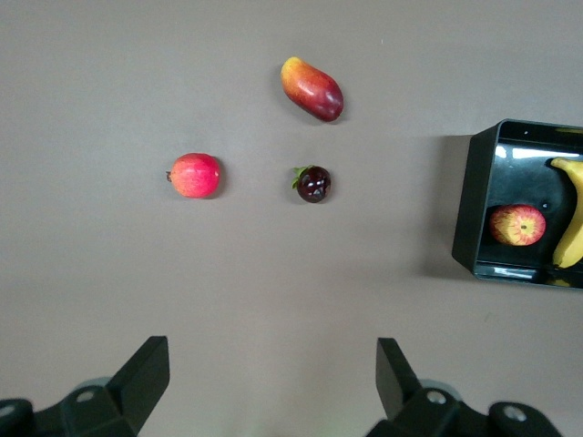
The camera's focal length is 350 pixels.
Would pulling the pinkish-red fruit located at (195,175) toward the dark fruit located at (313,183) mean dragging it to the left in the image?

No

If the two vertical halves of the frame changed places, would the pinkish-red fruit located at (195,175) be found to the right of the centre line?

Yes

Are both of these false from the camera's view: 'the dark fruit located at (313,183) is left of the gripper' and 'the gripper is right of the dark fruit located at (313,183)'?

Yes

